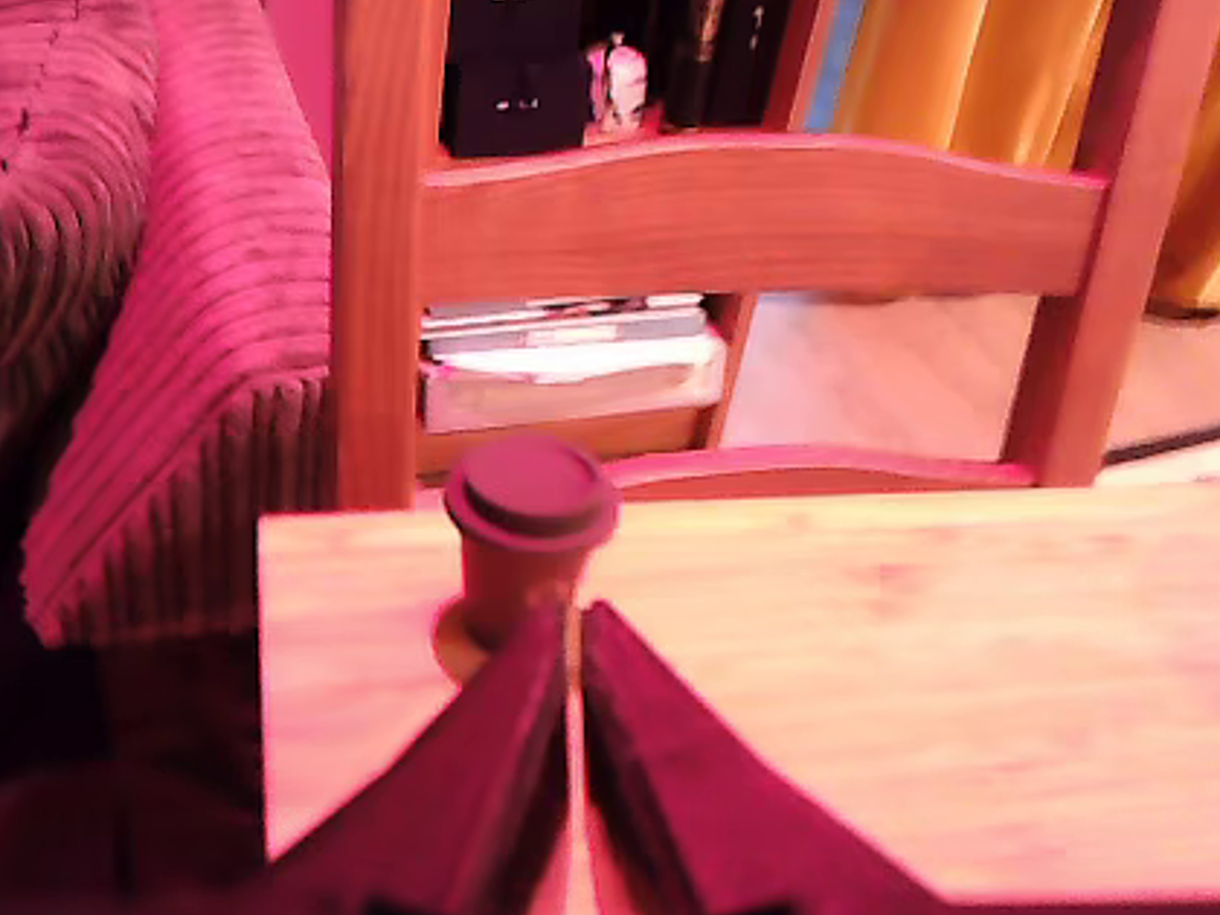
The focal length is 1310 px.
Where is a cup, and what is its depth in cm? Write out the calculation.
Pixel: (530, 501)
Opposite edges: (464, 547), (613, 523)
Span in the image = √((613 - 464)² + (547 - 523)²) = 151 px
Real span ≈ 3.1 cm
Depth = focal length × real span / span in the image = 1310 × 3.1 / 151 = 26.9 cm
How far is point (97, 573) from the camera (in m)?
0.64
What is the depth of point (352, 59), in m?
0.44
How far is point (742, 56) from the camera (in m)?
1.33
